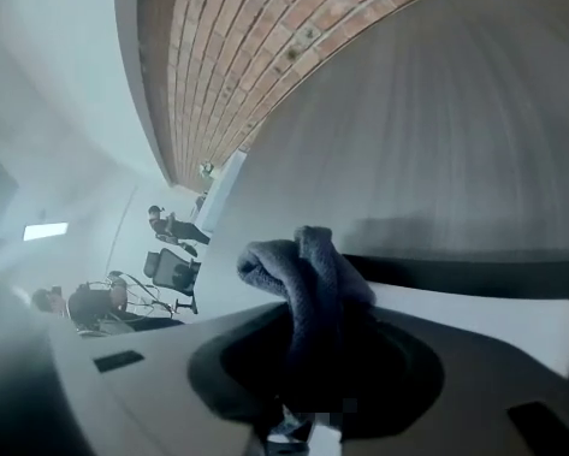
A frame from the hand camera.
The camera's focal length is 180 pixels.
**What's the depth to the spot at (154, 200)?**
approx. 3510 mm

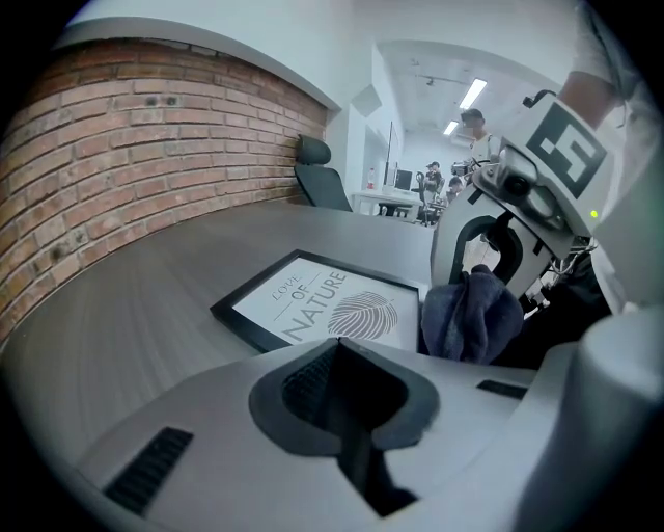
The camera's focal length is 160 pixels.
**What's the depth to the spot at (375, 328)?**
approx. 134 mm

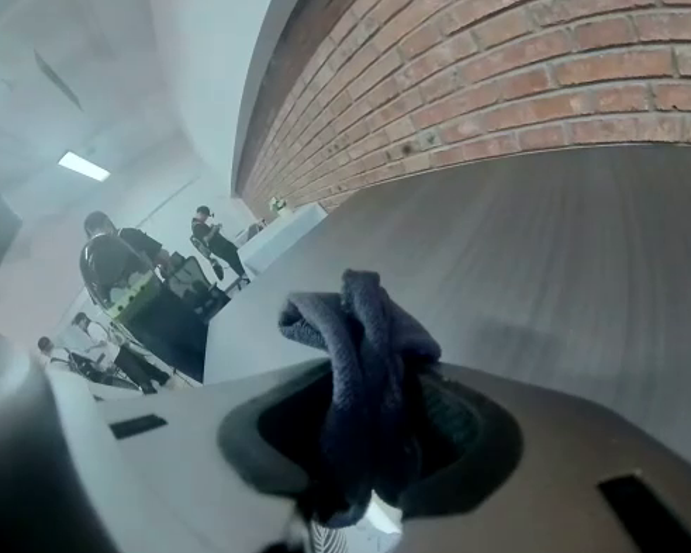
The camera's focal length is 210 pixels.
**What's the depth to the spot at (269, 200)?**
approx. 2211 mm

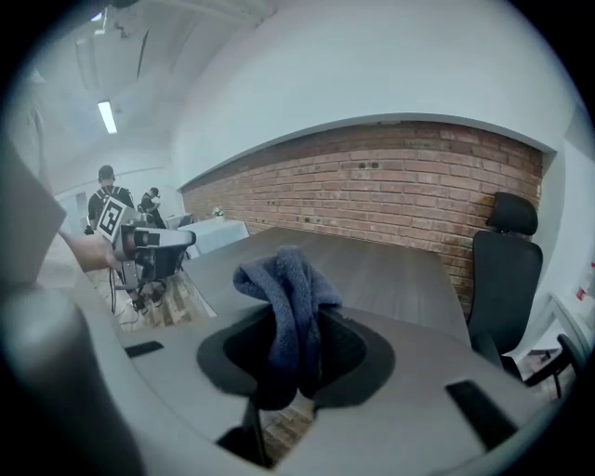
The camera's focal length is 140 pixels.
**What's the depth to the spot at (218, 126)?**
approx. 1159 mm

